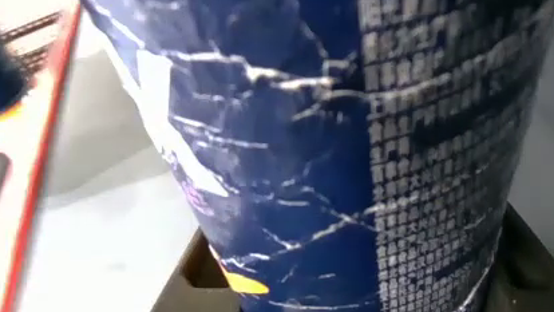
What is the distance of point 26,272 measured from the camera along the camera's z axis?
0.240 m

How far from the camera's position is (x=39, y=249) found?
0.814ft

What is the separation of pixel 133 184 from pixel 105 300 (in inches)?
2.82

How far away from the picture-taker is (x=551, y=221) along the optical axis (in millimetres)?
186

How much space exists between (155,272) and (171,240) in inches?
0.72

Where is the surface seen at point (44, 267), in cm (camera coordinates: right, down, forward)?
(-12.0, 5.8, 23.9)

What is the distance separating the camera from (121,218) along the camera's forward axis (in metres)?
0.249

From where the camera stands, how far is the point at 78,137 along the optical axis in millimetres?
309

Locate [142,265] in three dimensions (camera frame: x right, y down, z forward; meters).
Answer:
(-0.066, 0.055, 0.224)

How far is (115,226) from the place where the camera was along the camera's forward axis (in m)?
0.245

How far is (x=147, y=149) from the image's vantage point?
28.4cm

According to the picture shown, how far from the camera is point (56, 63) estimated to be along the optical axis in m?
0.384

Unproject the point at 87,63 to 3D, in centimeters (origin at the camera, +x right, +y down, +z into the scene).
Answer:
(-15.2, -7.5, 37.4)

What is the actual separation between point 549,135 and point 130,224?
0.228 m

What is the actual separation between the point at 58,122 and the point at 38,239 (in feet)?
0.334

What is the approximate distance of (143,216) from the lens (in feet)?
0.806
